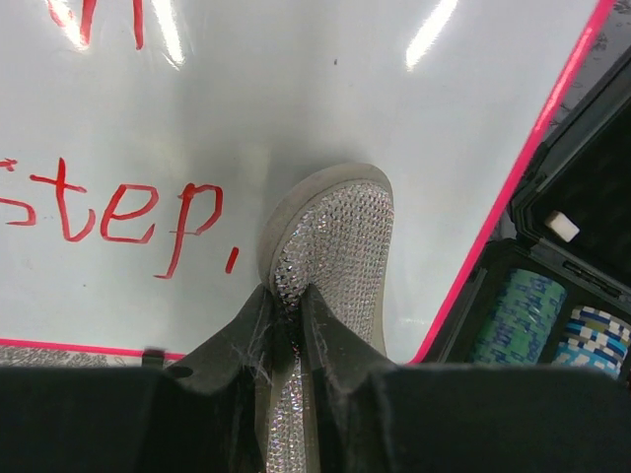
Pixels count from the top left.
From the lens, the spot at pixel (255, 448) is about 9 cm away.
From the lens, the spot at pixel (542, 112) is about 18 cm away.
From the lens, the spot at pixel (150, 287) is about 23 cm away.
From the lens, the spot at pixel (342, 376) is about 7 cm away.
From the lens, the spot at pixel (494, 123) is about 18 cm away.
